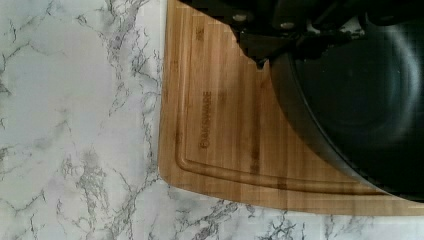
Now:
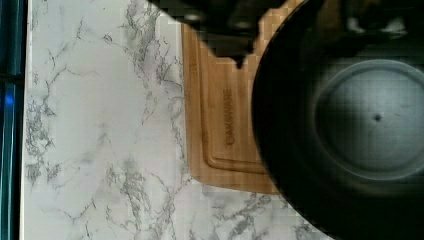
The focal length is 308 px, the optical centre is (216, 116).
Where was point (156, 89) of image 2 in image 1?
[129, 81]
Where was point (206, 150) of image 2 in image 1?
[178, 151]
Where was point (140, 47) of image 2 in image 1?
[117, 34]
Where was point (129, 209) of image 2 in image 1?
[84, 205]
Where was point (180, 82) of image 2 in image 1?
[156, 77]
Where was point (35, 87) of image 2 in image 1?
out of view
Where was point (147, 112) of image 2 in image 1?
[116, 103]
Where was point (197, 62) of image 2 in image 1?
[179, 59]
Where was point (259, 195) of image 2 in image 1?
[226, 202]
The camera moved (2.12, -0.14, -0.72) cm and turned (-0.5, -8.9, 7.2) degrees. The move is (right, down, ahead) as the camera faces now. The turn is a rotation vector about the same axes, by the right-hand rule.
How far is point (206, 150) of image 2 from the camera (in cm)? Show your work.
Same point in image 1: (178, 151)
Lens distortion: small
Corrected for the turn = (178, 151) rotated by (0.5, 8.9, -7.2) degrees = (230, 150)
Parallax in x = 230 − 206 = 24 px
Pixels from centre = 230 − 216 = 14 px
Depth = (focal length × move right − pixels from centre × move ahead) ÷ parallax = (308 × 2.12 − 14 × (-0.72)) ÷ 24 = (652.96 − (-10.08)) ÷ 24 = 663.04 ÷ 24 = 27.6 cm
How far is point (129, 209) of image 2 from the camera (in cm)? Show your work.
Same point in image 1: (84, 205)
Lens distortion: small
Corrected for the turn = (84, 205) rotated by (0.5, 8.9, -7.2) degrees = (149, 210)
Parallax in x = 149 − 129 = 20 px
Pixels from centre = 149 − 216 = -67 px
Depth = (focal length × move right − pixels from centre × move ahead) ÷ parallax = (308 × 2.12 − (-67) × (-0.72)) ÷ 20 = (652.96 − 48.24) ÷ 20 = 604.72 ÷ 20 = 30.2 cm
